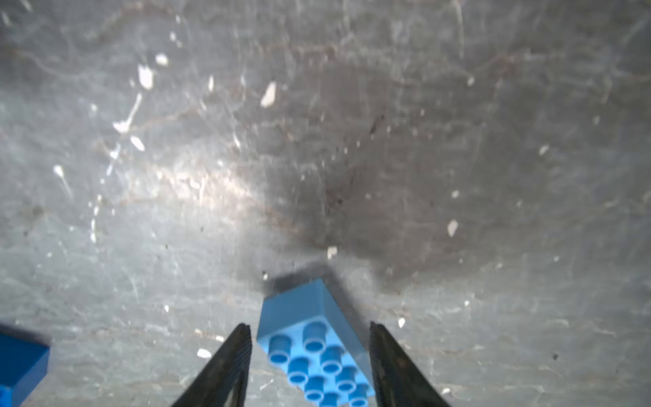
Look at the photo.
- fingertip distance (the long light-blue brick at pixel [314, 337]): 0.6cm
